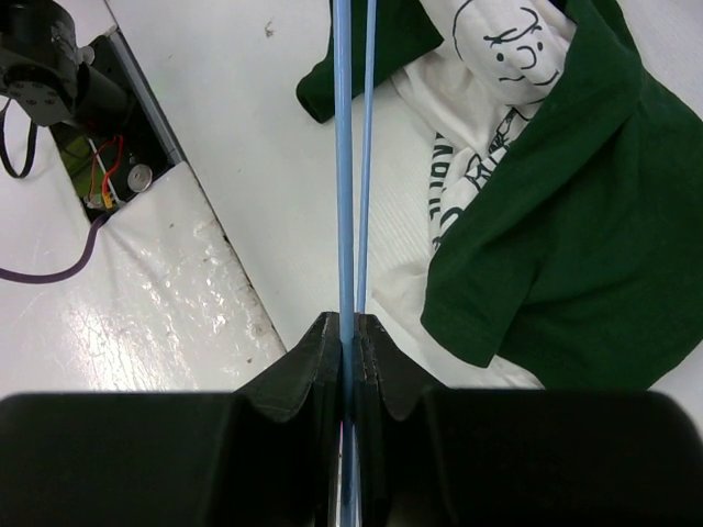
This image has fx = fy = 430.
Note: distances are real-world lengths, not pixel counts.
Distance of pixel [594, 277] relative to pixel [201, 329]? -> Roughly 32 centimeters.
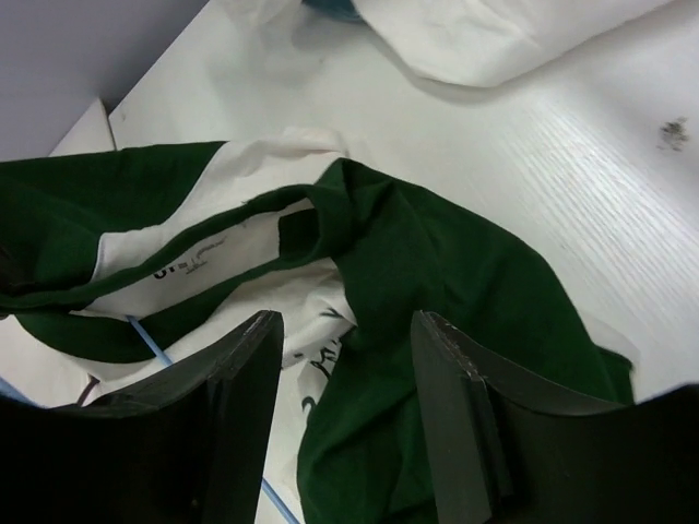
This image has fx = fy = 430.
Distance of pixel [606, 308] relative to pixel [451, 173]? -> Roughly 14 centimeters.
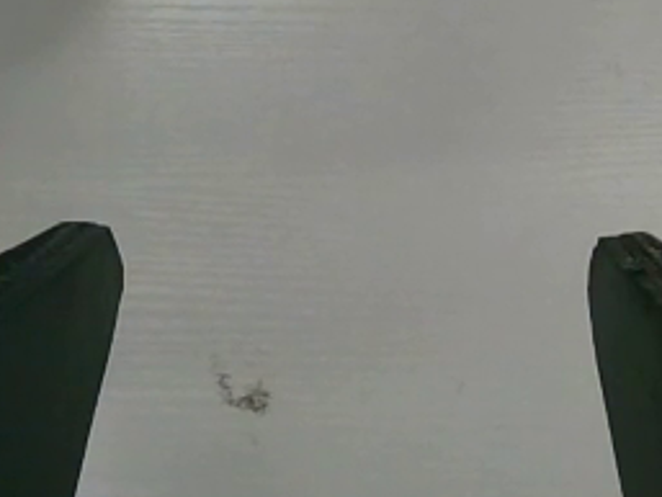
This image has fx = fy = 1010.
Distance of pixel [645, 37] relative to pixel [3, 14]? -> Roughly 21 centimeters.
